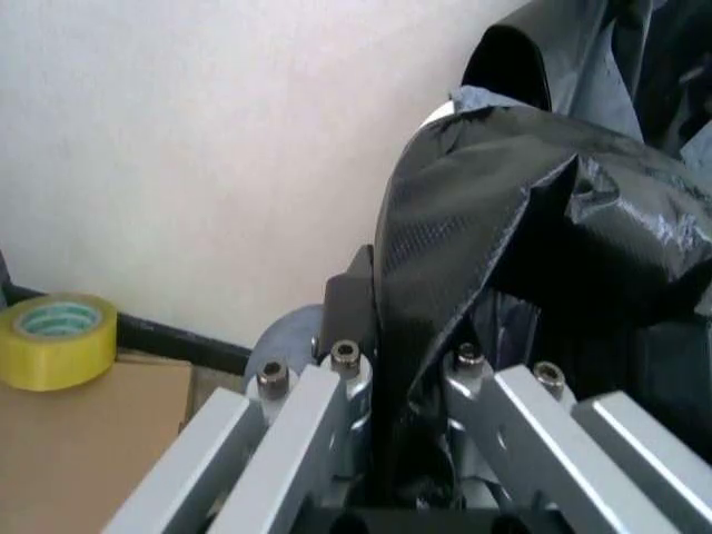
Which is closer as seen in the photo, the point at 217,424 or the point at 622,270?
the point at 217,424

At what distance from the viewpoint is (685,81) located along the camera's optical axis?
289 millimetres

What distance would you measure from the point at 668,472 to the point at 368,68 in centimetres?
33.0

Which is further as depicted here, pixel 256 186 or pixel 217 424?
pixel 256 186

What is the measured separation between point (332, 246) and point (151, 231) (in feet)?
0.714

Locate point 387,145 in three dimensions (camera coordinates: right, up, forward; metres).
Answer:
(0.037, 0.098, 0.380)

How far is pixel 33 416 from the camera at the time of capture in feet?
1.302

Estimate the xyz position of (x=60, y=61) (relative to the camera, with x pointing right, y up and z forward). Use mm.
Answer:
(-277, 148, 340)

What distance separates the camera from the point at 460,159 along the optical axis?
103 mm

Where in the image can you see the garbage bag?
[522,211]

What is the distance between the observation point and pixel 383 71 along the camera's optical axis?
344 millimetres

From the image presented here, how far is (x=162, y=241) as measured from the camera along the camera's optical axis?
440mm

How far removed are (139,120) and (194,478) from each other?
387 millimetres

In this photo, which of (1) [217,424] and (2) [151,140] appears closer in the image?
(1) [217,424]

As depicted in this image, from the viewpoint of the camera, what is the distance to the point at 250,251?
44.7 centimetres

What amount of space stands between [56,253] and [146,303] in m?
0.111

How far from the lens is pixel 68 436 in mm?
397

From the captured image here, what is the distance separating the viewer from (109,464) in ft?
1.296
